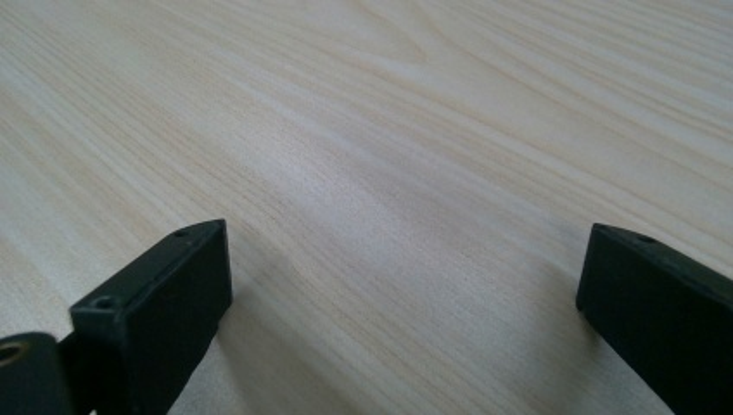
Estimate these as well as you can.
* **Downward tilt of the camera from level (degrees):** 63
